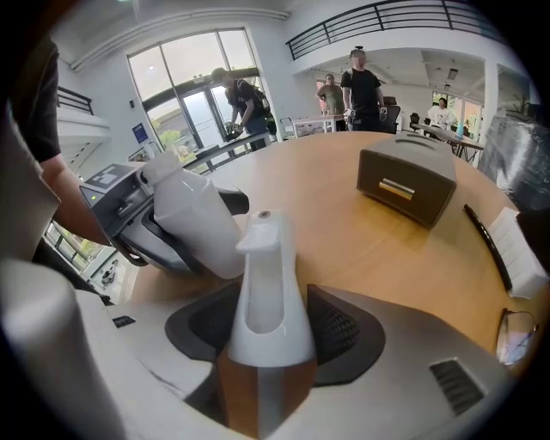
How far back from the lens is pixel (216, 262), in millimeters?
141mm
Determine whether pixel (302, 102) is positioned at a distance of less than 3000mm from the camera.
no
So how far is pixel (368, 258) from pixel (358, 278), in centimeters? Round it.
3cm
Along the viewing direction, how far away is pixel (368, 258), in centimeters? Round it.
13cm
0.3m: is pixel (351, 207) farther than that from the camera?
no
